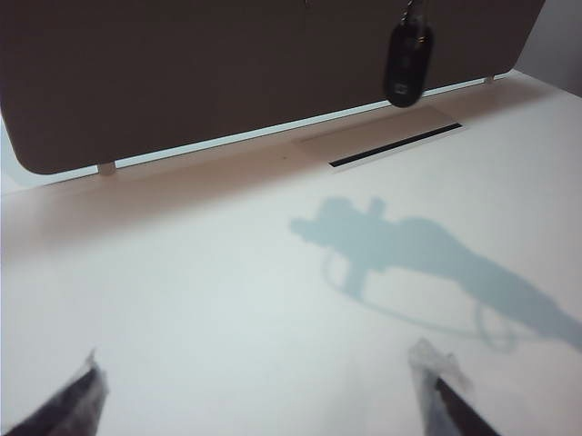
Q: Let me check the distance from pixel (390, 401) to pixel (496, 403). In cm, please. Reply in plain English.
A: Somewhere around 10.5 cm.
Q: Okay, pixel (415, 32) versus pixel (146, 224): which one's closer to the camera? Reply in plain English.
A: Pixel (415, 32) is the nearer one.
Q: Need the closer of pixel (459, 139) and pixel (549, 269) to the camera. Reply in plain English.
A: Pixel (549, 269) is the nearer one.
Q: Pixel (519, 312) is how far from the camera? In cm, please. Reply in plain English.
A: Depth: 49.5 cm.
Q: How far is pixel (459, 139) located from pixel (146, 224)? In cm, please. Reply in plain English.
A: 62.8 cm
